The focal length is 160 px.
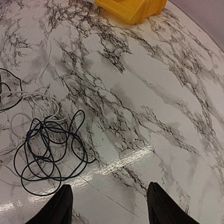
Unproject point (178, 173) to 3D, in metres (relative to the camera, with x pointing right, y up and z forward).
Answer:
(0.104, -0.097, 0.225)

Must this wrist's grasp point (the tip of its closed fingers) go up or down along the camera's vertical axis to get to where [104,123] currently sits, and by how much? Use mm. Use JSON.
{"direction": "up", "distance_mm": 34}

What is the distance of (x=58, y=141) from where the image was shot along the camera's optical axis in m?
0.230

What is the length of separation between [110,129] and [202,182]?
0.587 feet

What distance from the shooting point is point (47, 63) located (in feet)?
0.937

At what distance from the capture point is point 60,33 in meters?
0.324

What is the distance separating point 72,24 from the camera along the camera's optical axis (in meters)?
0.341

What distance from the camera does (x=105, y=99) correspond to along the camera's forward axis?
0.870ft

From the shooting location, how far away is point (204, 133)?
0.256m

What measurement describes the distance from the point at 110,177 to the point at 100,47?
0.245 meters

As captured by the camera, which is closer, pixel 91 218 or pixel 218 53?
pixel 91 218

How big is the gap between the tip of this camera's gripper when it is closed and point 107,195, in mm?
129

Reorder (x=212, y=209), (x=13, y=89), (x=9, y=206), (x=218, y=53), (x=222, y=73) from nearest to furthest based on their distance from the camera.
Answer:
(x=9, y=206) < (x=212, y=209) < (x=13, y=89) < (x=222, y=73) < (x=218, y=53)

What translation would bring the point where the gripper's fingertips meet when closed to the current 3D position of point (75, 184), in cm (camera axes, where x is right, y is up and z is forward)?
(-5.1, -5.0, 11.4)

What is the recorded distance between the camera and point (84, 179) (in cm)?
21.2

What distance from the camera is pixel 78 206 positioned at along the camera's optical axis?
195mm

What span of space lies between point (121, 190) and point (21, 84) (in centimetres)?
24.8

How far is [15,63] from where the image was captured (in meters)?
0.282

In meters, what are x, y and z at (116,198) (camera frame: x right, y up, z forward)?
(0.006, -0.122, 0.205)

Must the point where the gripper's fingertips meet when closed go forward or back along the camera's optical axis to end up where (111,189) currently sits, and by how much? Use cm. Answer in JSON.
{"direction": "forward", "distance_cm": 11.5}

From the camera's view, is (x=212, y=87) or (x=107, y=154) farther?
(x=212, y=87)

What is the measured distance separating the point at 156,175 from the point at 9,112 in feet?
0.864

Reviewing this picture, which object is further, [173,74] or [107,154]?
[173,74]

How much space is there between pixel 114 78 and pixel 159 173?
0.578ft

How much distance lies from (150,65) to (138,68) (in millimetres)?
27

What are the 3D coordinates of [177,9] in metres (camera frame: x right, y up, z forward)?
(0.218, 0.339, 0.427)

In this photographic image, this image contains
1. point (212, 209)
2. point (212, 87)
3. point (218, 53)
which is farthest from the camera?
point (218, 53)
